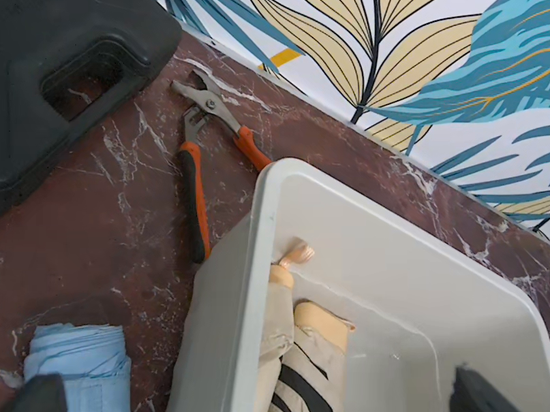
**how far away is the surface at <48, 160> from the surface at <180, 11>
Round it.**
30 cm

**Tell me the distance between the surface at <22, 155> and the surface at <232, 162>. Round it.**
23 cm

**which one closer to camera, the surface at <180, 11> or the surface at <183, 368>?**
The surface at <183, 368>

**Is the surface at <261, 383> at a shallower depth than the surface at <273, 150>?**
Yep

